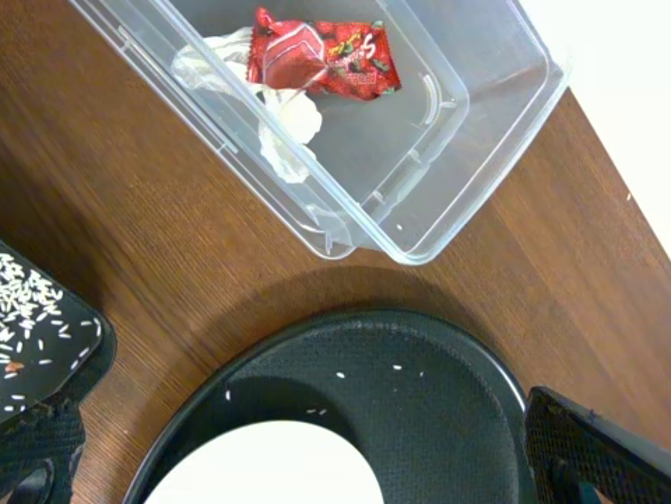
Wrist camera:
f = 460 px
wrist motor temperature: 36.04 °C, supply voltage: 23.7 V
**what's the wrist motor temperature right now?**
the wrist motor is at 36.04 °c.

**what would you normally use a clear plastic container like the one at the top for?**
storing food or small items

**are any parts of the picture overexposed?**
yes, the white areas at the bottom and in the top right corner are blown out to plain white.

**How far away does the point located at (270, 469) sit from the point where this was shot? Reply in plain English.**
31.8 cm.

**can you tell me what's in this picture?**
a wooden table seen from above with a clear plastic container holding a red wrapper and some crumpled white tissue, a round black tray with a white round object on it, and a dark tray with white rice-like grains, with dark gripper parts at the bottom edges.

